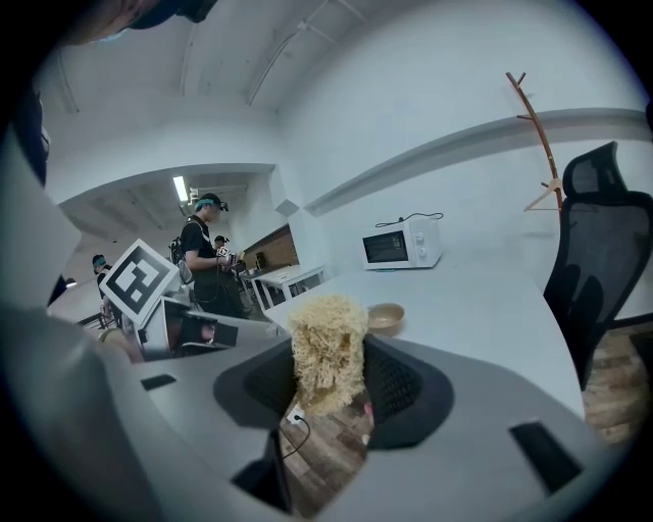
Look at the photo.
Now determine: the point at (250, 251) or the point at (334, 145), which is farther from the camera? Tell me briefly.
The point at (250, 251) is further.
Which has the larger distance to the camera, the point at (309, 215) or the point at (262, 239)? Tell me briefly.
The point at (262, 239) is further away.
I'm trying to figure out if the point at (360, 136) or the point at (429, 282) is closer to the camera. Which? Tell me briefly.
The point at (429, 282), by the look of it.
